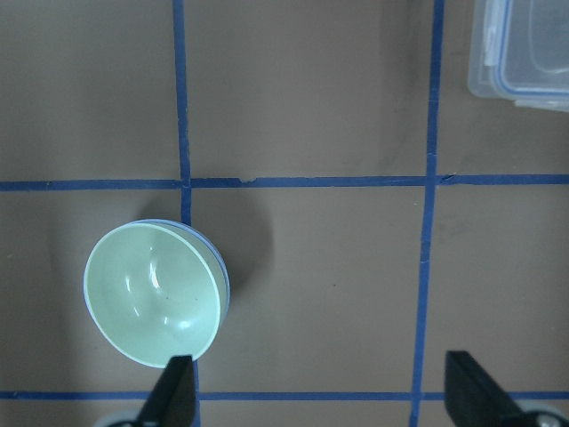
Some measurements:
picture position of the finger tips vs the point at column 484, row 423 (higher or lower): Higher.
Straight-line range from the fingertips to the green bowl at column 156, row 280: 31.3 centimetres.
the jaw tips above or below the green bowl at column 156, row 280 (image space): Below.
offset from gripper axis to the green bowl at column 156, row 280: 14.9 centimetres left, then 4.3 centimetres down.
